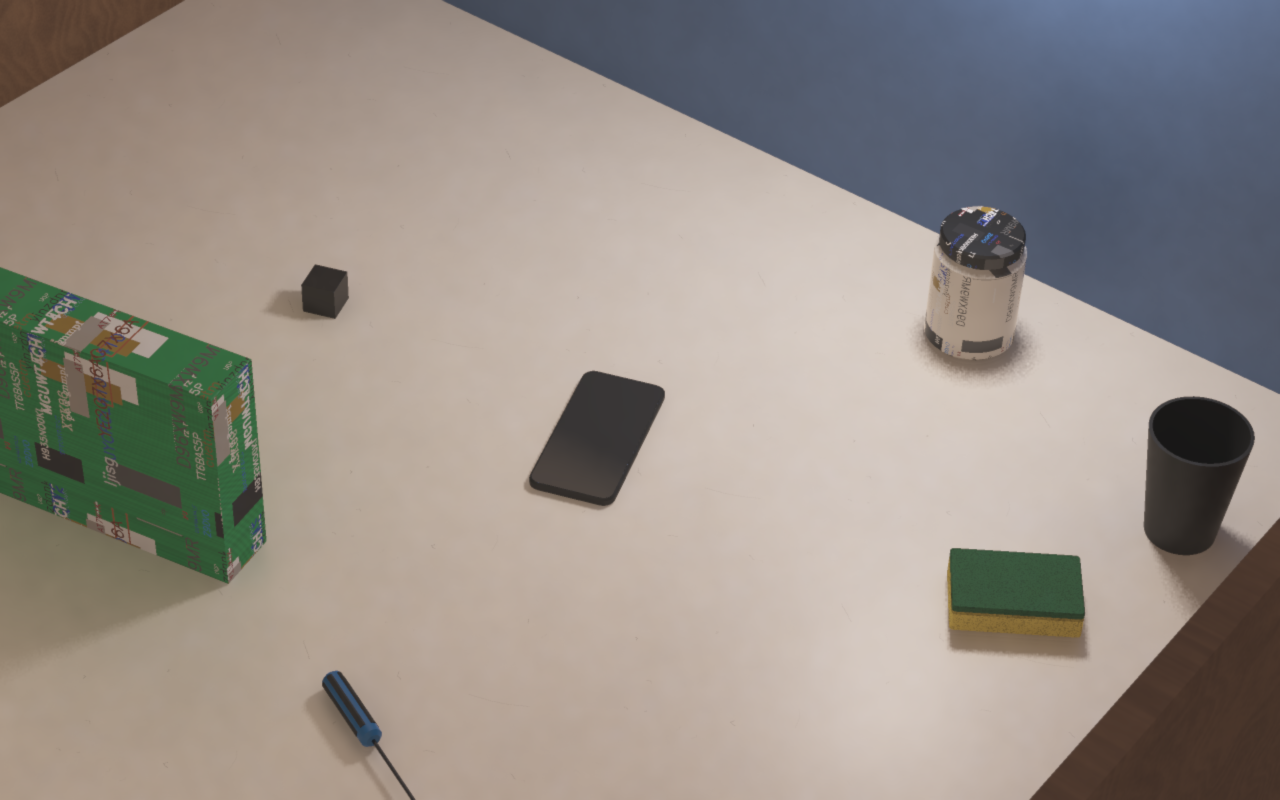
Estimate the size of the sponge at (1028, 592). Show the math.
Physical span ≈ 10.3 cm
Edge pixels: (948, 588), (1083, 596)
Span in the image = √((1083 - 948)² + (596 - 588)²) = 135 px
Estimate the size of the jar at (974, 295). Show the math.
Physical span ≈ 13.0 cm
Edge pixels: (966, 359), (986, 207)
Span in the image = √((986 - 966)² + (359 - 207)²) = 153 px
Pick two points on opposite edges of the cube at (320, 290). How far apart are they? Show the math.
Physical span ≈ 4.3 cm
Edge pixels: (301, 286), (348, 296)
Span in the image = √((348 - 301)² + (296 - 286)²) = 48 px
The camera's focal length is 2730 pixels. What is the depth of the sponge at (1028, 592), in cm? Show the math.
Distance = focal length × physical span / span in the image = 2730 × 10.3 / 135 = 208.3 cm
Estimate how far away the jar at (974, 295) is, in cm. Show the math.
Distance = focal length × physical span / span in the image = 2730 × 13.0 / 153 = 232.0 cm
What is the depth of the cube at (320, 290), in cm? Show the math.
Distance = focal length × physical span / span in the image = 2730 × 4.3 / 48 = 244.6 cm
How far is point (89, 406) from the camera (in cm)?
203.3
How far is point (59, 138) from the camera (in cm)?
251.4
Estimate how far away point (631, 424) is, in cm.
222.6
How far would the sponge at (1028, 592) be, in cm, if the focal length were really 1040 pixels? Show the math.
Distance = focal length × physical span / span in the image = 1040 × 10.3 / 135 = 79.3 cm
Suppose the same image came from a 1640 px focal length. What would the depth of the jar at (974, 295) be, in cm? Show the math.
Distance = focal length × physical span / span in the image = 1640 × 13.0 / 153 = 139.3 cm
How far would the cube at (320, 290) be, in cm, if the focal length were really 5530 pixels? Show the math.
Distance = focal length × physical span / span in the image = 5530 × 4.3 / 48 = 495.4 cm
